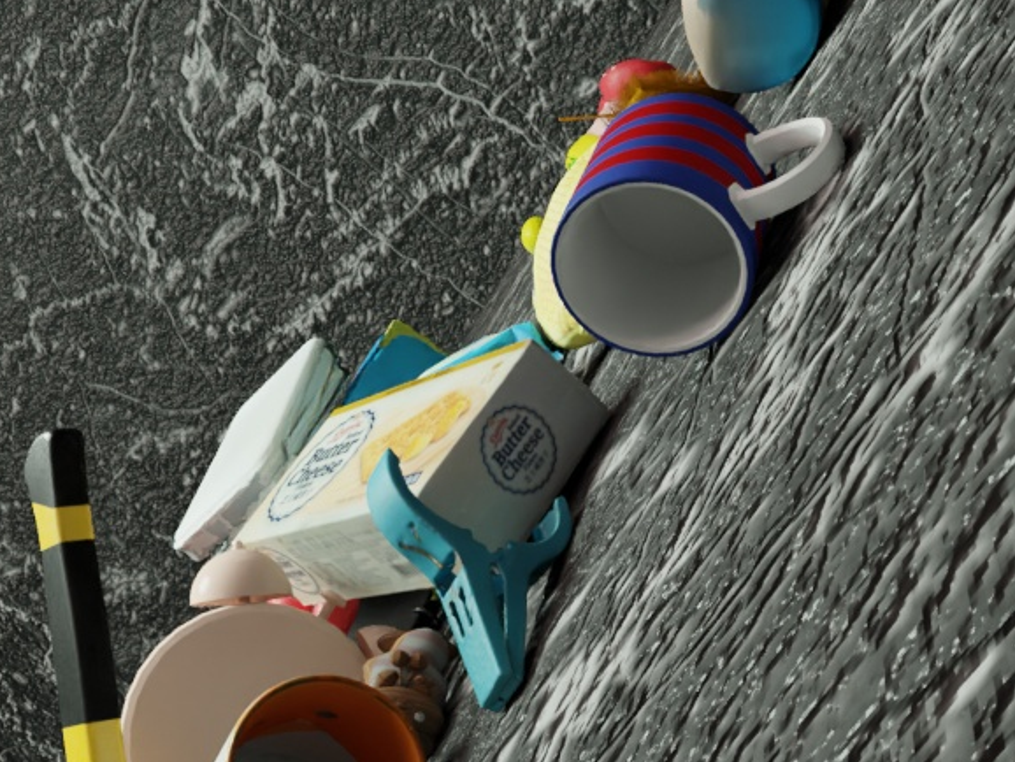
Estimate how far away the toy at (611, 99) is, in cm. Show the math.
Edges: (673, 65), (519, 243)
Physical span ≈ 15.7 cm
Apparent span = √((673 - 519)² + (243 - 65)²) = 235 px
Focal length ≈ 1610 px
Distance from the camera = focal length × physical span / apparent span = 1610 × 15.7 / 235 = 107.6 cm
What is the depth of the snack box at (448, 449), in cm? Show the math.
Edges: (246, 546), (577, 377)
Physical span ≈ 18.7 cm
Apparent span = √((577 - 246)² + (546 - 377)²) = 372 px
Distance from the camera = focal length × physical span / apparent span = 1610 × 18.7 / 372 = 80.9 cm
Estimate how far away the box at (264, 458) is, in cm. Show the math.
Edges: (330, 349), (176, 549)
Physical span ≈ 15.8 cm
Apparent span = √((330 - 176)² + (549 - 349)²) = 252 px
Distance from the camera = focal length × physical span / apparent span = 1610 × 15.8 / 252 = 100.9 cm
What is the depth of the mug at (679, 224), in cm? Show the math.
Edges: (742, 115), (595, 339)
Physical span ≈ 10.0 cm
Apparent span = √((742 - 595)² + (339 - 115)²) = 268 px
Distance from the camera = focal length × physical span / apparent span = 1610 × 10.0 / 268 = 60.1 cm
